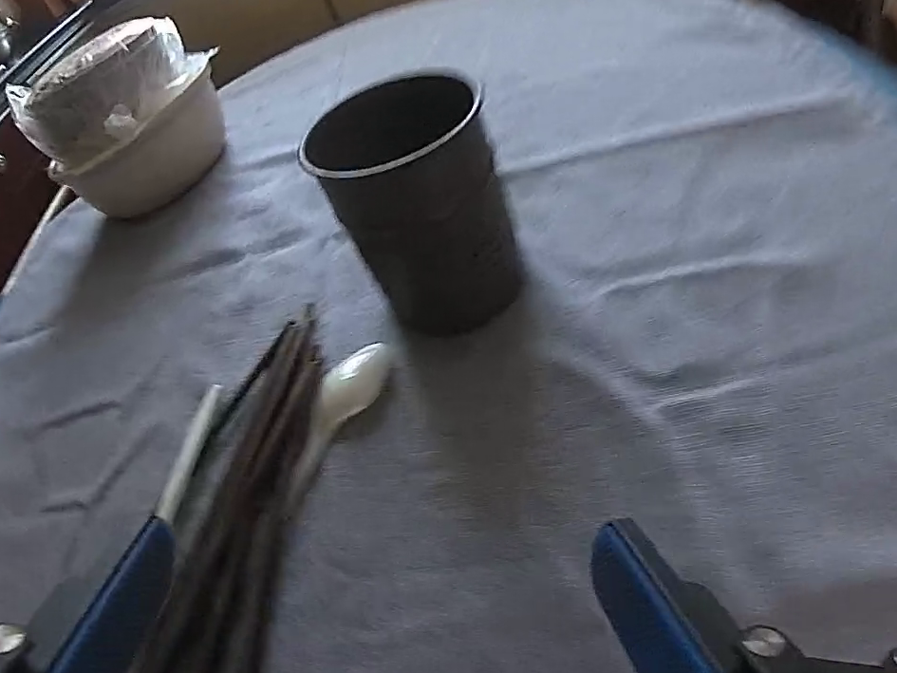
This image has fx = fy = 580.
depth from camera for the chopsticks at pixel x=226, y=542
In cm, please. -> Approximately 25.3 centimeters.
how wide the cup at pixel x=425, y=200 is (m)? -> I'd put it at 0.071 meters.
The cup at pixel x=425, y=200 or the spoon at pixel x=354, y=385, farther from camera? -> The spoon is deeper.
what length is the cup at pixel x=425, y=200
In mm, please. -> It's 125 millimeters long.
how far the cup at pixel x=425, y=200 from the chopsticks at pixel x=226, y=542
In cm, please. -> The distance is about 17.4 centimeters.
